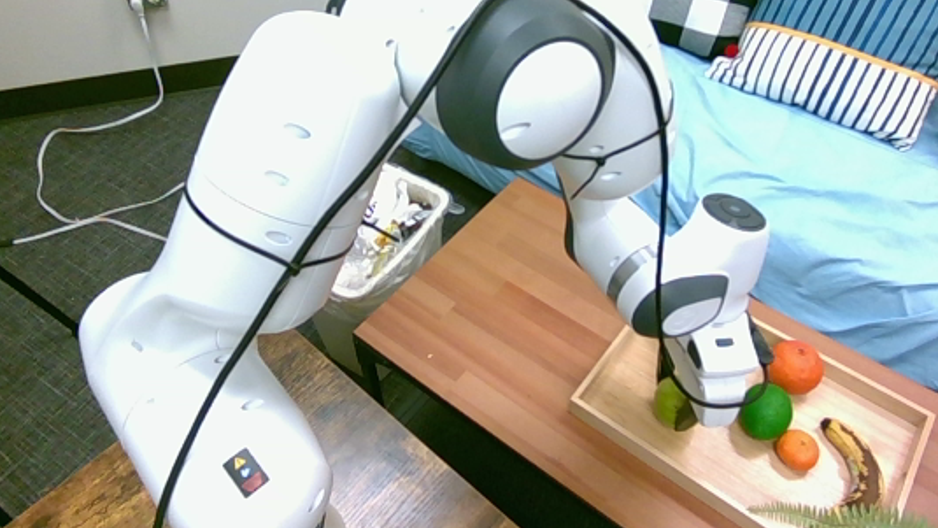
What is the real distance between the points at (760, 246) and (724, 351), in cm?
12.7
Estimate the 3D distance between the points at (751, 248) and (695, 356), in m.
0.15
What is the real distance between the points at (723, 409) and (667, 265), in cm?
20.6
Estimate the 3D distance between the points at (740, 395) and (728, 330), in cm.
7.2
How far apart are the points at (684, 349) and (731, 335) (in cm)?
8.8
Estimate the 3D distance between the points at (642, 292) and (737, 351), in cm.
15.4
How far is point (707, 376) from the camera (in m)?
0.77
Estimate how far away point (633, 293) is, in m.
0.70
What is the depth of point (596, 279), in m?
0.76
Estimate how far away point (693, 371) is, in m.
0.82
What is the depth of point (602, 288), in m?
0.75
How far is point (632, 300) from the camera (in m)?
0.70
